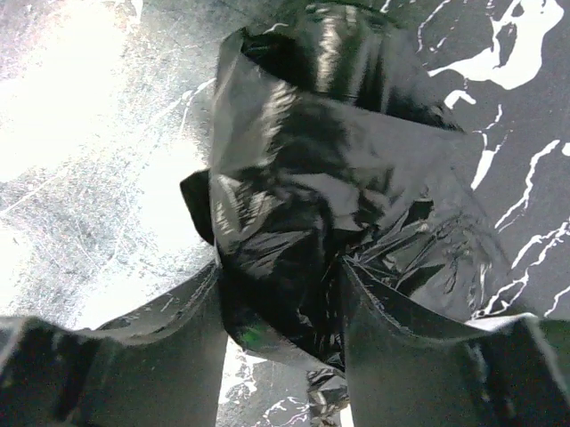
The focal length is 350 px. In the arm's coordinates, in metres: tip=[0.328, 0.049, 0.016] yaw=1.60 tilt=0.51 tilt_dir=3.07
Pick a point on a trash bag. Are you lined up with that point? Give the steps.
Trash bag: at (333, 132)
Going straight down, the gripper lands at: (284, 262)
Error right in the picture ≈ 0.014 m
Error up in the picture ≈ 0.058 m
Picture right, in the arm's axes = (cos(yaw), sin(yaw)) = (cos(1.60), sin(1.60)) = (-0.029, 1.000)
Picture up, in the arm's axes = (-sin(yaw), cos(yaw)) = (-1.000, -0.029)
Move = error right × picture right + error up × picture up = 0.014 × (-0.029, 1.000) + 0.058 × (-1.000, -0.029) = (-0.058, 0.012) m
New position = tip + move = (0.328, 0.049) + (-0.058, 0.012) = (0.270, 0.061) m
Length of the move = √((-0.058)² + 0.012²) = 0.059 m
Lined up (within 0.02 m)? 0.059 ≥ 0.02, so no
